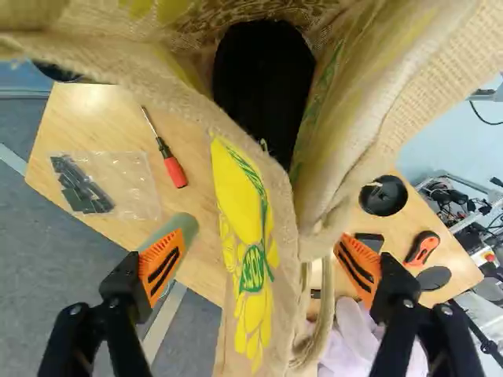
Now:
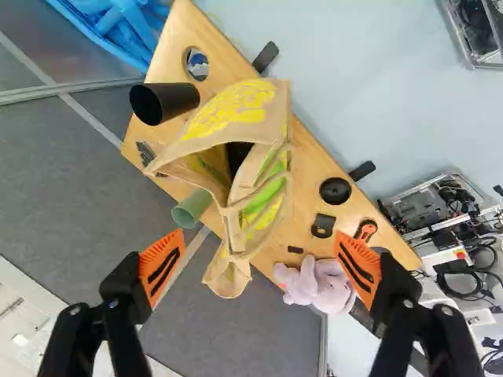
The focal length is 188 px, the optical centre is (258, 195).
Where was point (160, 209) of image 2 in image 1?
[97, 268]
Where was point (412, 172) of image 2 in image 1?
hidden
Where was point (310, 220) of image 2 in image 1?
hidden
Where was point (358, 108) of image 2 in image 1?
hidden
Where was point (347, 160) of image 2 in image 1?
hidden
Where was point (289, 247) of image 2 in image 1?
[312, 291]
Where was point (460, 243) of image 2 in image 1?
[484, 245]
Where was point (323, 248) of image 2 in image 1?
hidden
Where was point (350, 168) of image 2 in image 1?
hidden
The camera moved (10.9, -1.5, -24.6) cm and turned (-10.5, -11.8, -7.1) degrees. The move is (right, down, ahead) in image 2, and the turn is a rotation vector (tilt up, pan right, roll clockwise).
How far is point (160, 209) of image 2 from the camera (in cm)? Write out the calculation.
In image 1: (97, 268)
Lens distortion: small
Without the rotation = (97, 268) rotated by (10.5, 11.8, 7.1) degrees = (155, 209)
Shift in x = 155 − 160 = -5 px, too small to triangulate
Estimated depth ≈ 81.0 cm
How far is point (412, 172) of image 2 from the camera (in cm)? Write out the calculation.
In image 1: hidden, so can't triangulate
Estimated depth ≈ 112.7 cm
